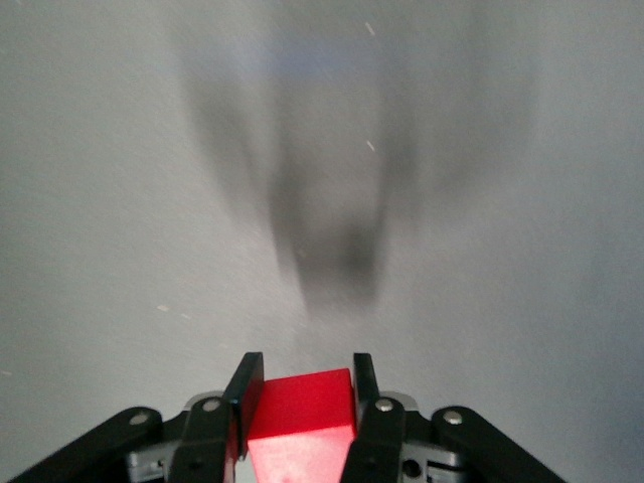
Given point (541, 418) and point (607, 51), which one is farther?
point (541, 418)

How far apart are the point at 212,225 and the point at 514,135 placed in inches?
5.59

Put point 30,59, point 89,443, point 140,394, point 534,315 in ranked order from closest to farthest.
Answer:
1. point 89,443
2. point 30,59
3. point 534,315
4. point 140,394

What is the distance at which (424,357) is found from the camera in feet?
0.71

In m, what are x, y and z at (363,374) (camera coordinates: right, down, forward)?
(0.014, 0.047, 0.140)

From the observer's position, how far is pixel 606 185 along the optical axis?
178mm

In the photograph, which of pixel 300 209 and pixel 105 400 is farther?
pixel 105 400

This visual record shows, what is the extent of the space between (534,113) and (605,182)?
0.05 meters

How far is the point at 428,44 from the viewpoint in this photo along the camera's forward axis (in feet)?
0.50

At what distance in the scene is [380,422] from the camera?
0.355ft

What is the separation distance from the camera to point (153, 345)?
0.21 m

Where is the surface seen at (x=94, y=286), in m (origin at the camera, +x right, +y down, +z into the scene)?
(-0.118, 0.022, 0.197)

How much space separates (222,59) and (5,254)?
144 mm

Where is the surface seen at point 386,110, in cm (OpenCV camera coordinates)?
(2.6, -5.6, 16.4)

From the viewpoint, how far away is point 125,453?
0.324 ft

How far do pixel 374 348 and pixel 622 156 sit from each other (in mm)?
149

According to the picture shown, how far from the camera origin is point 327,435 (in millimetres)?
126

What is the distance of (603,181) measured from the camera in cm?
17.7

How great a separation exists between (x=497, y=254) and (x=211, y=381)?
171mm

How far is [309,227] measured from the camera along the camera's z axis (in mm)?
185

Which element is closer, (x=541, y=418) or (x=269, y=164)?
(x=269, y=164)

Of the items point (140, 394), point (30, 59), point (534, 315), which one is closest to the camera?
point (30, 59)

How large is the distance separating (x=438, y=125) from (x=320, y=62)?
0.183 feet
